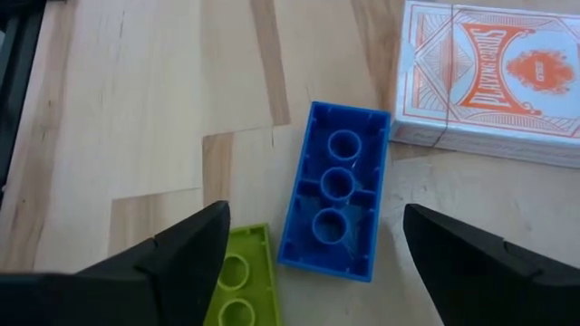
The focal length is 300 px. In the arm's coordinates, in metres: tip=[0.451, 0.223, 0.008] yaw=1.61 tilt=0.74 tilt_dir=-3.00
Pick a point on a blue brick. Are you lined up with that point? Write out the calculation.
Blue brick: at (335, 204)
Going straight down, the gripper lands at: (319, 214)
Offset right in the image ≈ 0.006 m
Offset up in the image ≈ 0.004 m
Image right, in the arm's axes = (cos(yaw), sin(yaw)) = (cos(1.61), sin(1.61)) = (-0.039, 0.999)
Image up, in the arm's axes = (-sin(yaw), cos(yaw)) = (-0.999, -0.039)
Move = offset right × image right + offset up × image up = 0.006 × (-0.039, 0.999) + 0.004 × (-0.999, -0.039) = (-0.004, 0.006) m
Target = tip + move = (0.451, 0.223) + (-0.004, 0.006) = (0.447, 0.229) m
Distance to move = √((-0.004)² + 0.006²) = 0.007 m
Lined up (within 0.02 m)? 0.007 < 0.02, so yes
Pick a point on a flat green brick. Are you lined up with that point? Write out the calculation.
Flat green brick: at (237, 290)
Going straight down, the gripper lands at: (319, 214)
Offset right in the image ≈ -0.032 m
Offset up in the image ≈ -0.026 m
Image right, in the arm's axes = (cos(yaw), sin(yaw)) = (cos(1.61), sin(1.61)) = (-0.039, 0.999)
Image up, in the arm's axes = (-sin(yaw), cos(yaw)) = (-0.999, -0.039)
Move = offset right × image right + offset up × image up = -0.032 × (-0.039, 0.999) + (-0.026) × (-0.999, -0.039) = (0.027, -0.031) m
Target = tip + move = (0.451, 0.223) + (0.027, -0.031) = (0.478, 0.192) m
Distance to move = √(0.027² + (-0.031)²) = 0.041 m
Lined up (within 0.02 m)? 0.041 ≥ 0.02, so no
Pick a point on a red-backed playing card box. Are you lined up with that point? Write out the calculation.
Red-backed playing card box: at (494, 81)
Going straight down, the gripper lands at: (319, 214)
Offset right in the image ≈ 0.075 m
Offset up in the image ≈ 0.054 m
Image right, in the arm's axes = (cos(yaw), sin(yaw)) = (cos(1.61), sin(1.61)) = (-0.039, 0.999)
Image up, in the arm's axes = (-sin(yaw), cos(yaw)) = (-0.999, -0.039)
Move = offset right × image right + offset up × image up = 0.075 × (-0.039, 0.999) + 0.054 × (-0.999, -0.039) = (-0.057, 0.073) m
Target = tip + move = (0.451, 0.223) + (-0.057, 0.073) = (0.394, 0.296) m
Distance to move = √((-0.057)² + 0.073²) = 0.093 m
Lined up (within 0.02 m)? 0.093 ≥ 0.02, so no
